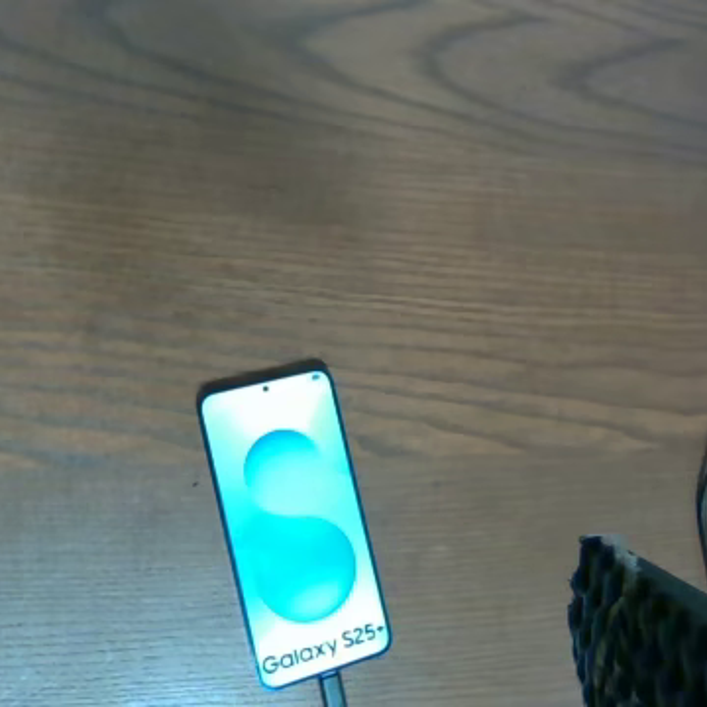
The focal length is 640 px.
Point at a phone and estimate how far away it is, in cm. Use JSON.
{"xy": [271, 425], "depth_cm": 33.9}
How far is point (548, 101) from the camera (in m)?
0.417
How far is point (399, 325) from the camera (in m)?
0.373
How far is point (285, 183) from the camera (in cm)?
36.6
